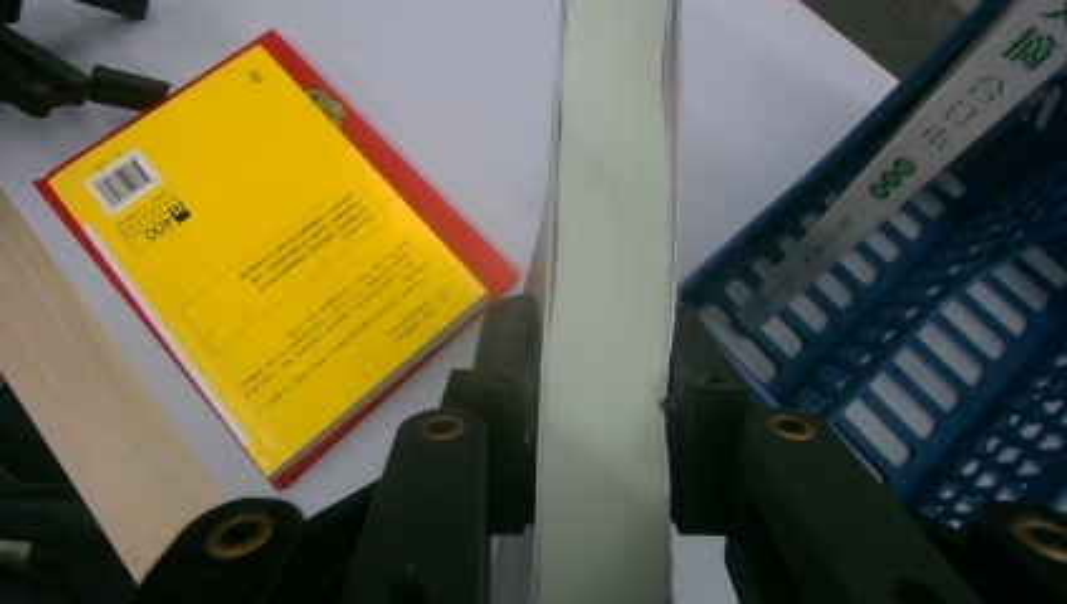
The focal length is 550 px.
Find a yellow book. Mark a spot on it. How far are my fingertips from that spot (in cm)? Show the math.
Where the fingertips would meet: pixel (576, 334), depth ≈ 11.2 cm
Yellow book: pixel (298, 268), depth ≈ 29.9 cm
Ahead = object depth - fingertip depth = 29.9 - 11.2 = 18.7 cm
Right of the fingertips ≈ -13.7 cm
Down from the fingertips ≈ -2.5 cm
Total distance = √(ahead² + right² + down²) = √(18.7² + (-13.7)² + (-2.5)²) = 23.3 cm
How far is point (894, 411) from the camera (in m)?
0.315
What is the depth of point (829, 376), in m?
0.281
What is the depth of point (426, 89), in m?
0.369
